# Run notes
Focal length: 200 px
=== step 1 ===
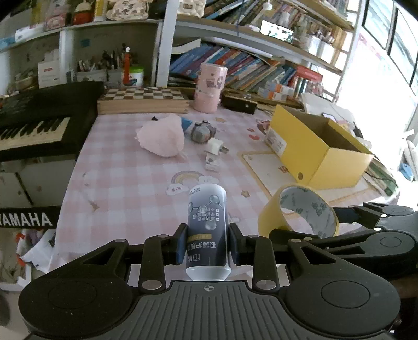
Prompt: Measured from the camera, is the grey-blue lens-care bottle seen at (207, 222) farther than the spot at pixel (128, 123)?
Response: nope

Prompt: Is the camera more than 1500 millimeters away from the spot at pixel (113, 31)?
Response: nope

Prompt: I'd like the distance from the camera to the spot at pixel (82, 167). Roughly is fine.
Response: 324 millimeters

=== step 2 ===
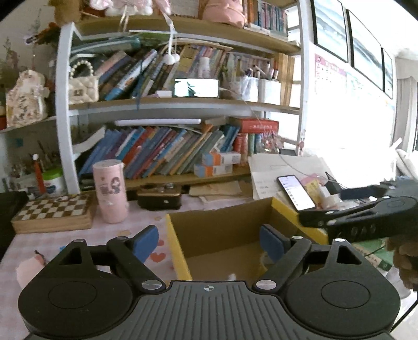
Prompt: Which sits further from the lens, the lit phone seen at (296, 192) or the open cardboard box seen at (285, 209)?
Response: the lit phone

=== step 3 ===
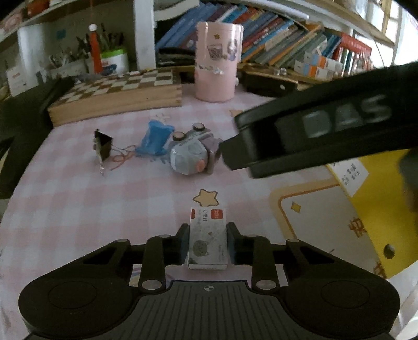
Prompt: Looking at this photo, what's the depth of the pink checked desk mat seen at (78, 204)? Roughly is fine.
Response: 184 millimeters

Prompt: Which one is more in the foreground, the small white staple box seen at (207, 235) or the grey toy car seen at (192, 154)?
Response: the small white staple box

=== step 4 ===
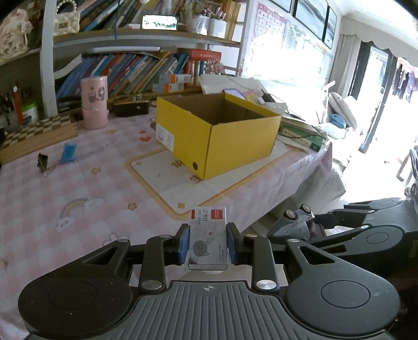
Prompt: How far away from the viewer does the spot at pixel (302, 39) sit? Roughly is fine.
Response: 1635 millimeters

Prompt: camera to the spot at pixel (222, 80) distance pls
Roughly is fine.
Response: 813 millimeters

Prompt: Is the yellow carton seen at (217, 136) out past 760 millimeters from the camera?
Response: nope

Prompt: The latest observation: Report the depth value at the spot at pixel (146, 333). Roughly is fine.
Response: 38 millimeters

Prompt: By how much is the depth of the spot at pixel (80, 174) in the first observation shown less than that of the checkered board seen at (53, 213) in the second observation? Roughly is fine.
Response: 102 millimeters

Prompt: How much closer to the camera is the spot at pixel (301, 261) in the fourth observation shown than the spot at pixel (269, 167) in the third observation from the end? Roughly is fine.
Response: 604 millimeters

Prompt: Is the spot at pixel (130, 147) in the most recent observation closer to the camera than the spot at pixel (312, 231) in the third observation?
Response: nope

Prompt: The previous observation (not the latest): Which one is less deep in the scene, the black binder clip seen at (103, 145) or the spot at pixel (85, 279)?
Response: the spot at pixel (85, 279)

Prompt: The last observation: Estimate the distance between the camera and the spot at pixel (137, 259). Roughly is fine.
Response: 86 millimeters

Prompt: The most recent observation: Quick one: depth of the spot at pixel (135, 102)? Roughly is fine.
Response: 609 millimeters

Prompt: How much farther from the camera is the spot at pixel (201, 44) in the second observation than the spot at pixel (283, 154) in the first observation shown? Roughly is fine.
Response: 138 millimeters

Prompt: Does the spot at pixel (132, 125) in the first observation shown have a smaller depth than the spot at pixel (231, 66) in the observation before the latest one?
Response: nope

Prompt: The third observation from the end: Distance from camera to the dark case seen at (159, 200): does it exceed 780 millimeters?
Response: nope

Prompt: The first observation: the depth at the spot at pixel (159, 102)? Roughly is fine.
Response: 544 millimeters

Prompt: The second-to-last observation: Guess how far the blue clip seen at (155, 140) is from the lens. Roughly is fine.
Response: 229 millimeters

